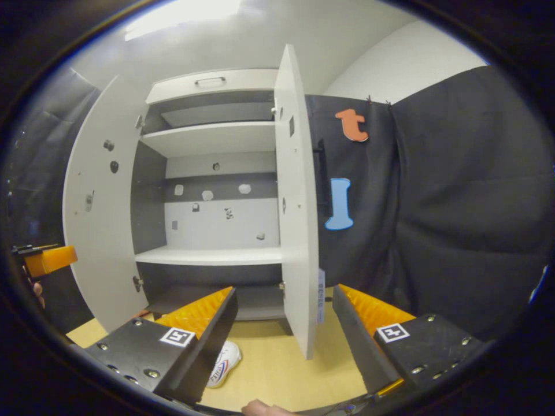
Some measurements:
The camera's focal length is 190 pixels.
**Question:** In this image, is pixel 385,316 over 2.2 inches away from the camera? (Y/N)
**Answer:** Y

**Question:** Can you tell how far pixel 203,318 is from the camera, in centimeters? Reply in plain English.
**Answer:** The distance from the camera to pixel 203,318 is 9.4 centimeters.

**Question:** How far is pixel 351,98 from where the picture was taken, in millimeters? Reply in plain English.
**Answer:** In camera coordinates, pixel 351,98 has a depth of 1048 millimeters.

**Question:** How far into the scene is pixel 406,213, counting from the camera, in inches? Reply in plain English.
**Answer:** In this image, the depth of pixel 406,213 is roughly 36.8 inches.

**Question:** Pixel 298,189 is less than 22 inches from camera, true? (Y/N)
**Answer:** Y

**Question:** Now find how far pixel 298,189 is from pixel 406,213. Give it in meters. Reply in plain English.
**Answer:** A straight line from pixel 406,213 to pixel 298,189 would be 0.990 meters long.

